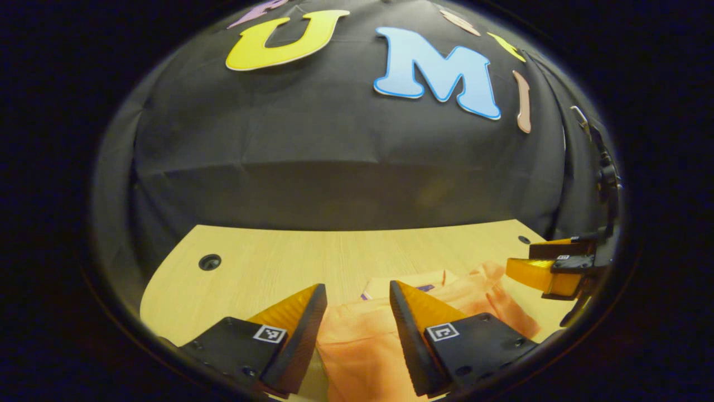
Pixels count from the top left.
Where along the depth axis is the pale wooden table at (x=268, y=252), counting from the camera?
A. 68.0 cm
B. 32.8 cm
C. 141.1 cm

B. 32.8 cm

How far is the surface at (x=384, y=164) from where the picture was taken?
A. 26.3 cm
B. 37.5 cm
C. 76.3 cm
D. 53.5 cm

B. 37.5 cm

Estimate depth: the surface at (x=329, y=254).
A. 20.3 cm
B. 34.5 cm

B. 34.5 cm

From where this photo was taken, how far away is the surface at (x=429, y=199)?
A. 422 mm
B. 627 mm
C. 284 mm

A. 422 mm

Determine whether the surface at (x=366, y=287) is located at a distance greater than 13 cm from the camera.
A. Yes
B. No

A. Yes

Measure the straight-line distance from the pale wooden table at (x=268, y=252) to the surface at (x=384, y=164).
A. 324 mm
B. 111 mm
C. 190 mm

A. 324 mm

